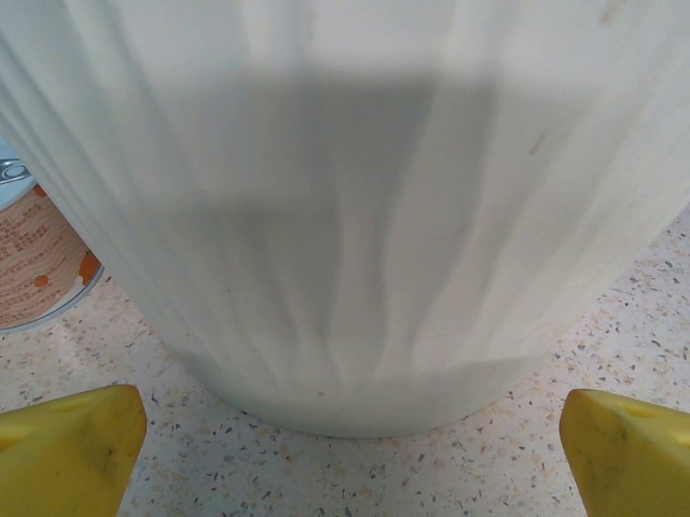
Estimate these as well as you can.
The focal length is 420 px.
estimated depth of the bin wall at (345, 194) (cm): 6.3
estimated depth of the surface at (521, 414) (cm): 17.0
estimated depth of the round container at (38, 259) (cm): 18.1
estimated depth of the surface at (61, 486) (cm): 6.9
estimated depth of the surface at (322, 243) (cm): 7.1
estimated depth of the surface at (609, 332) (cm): 19.6
